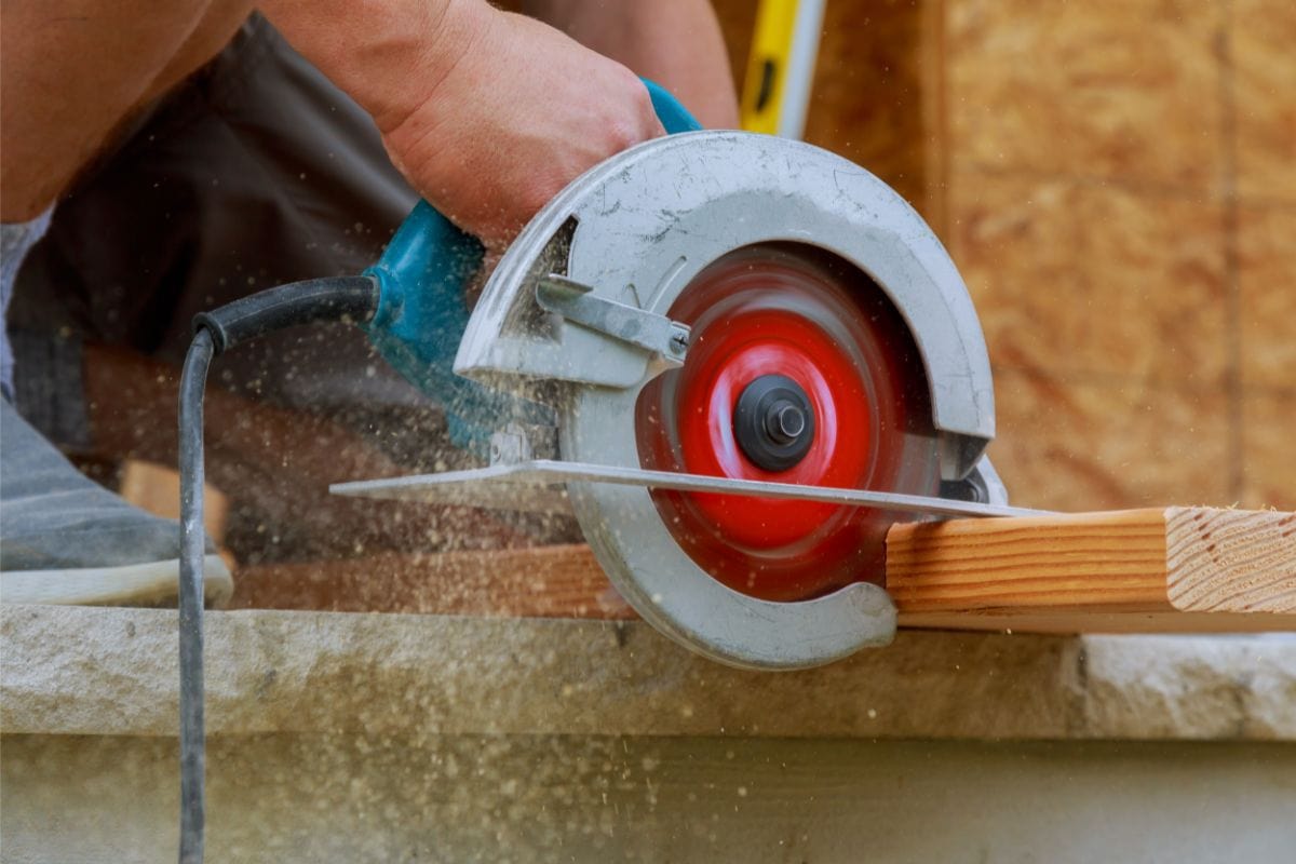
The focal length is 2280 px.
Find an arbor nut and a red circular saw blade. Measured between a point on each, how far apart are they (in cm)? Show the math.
Arbor nut: at (773, 422), depth ~ 112.6 cm
Red circular saw blade: at (845, 404), depth ~ 115.8 cm
Offset across the image ~ 3.9 cm
Depth offset = 115.8 - 112.6 = 3.2 cm
Straight-line distance = sqrt(offset across the image**2 + depth offset**2) = sqrt(3.9**2 + 3.2**2) = 5.0 cm
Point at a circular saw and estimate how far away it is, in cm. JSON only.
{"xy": [732, 390], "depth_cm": 114.0}
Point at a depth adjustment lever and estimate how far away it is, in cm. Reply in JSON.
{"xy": [613, 318], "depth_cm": 108.0}
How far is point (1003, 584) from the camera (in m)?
1.079
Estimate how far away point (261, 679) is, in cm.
107.6
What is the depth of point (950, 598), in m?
1.105
